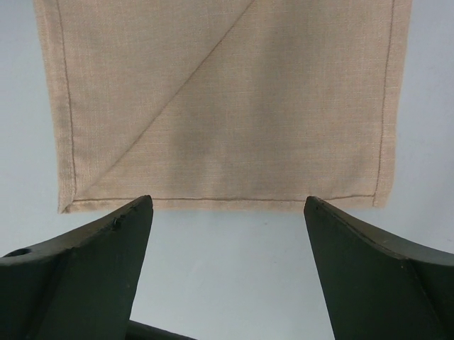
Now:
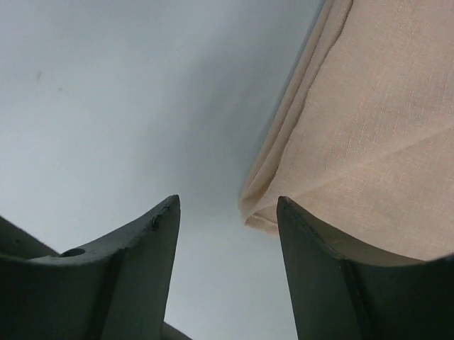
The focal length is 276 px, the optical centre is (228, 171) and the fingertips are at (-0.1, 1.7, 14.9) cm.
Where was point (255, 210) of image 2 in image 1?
[73, 197]
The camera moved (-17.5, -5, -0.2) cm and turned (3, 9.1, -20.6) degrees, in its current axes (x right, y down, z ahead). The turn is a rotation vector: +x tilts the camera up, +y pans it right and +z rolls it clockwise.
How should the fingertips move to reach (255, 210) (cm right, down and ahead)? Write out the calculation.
Match in image 1: (73, 197)
Lens distortion: small
Without the rotation = (73, 197) rotated by (-3, -9.1, 20.6) degrees = (8, 144)
Parallax in x = 8 − 255 = -247 px
Pixels from centre = 8 − 228 = -220 px
Depth = (focal length × move right − pixels from centre × move ahead) / parallax = (276 × (-17.5) − (-220) × (-0.2)) / (-247) = (-4830 − 44) / (-247) = -4874 / (-247) = 19.7 cm
Right of the camera = (x − centre x) × depth / focal length = (255 − 228) × 19.7 / 276 = 1.9 cm
Down from the camera = (y − centre y) × depth / focal length = (210 − 171) × 19.7 / 276 = 2.8 cm
Offset = (right, down, depth) − fingertips = (1.9, 2.8, 19.7) − (-0.1, 1.7, 14.9) = (2.0, 1.1, 4.8) cm
Between the fingers? no
